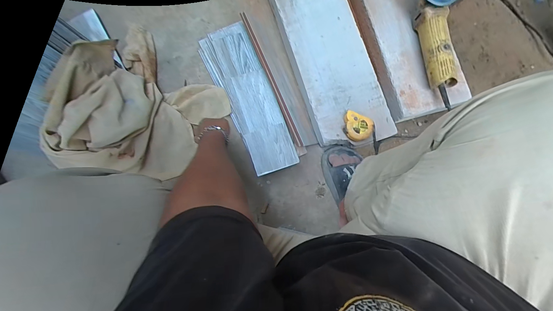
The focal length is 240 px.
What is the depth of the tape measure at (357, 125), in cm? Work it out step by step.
Endpoints: (354, 111), (354, 141)
Real span ≈ 7.7 cm
Apparent span = 141 - 111 = 30 px
Depth = focal length * real span / apparent span = 240 * 7.7 / 30 = 61.6 cm
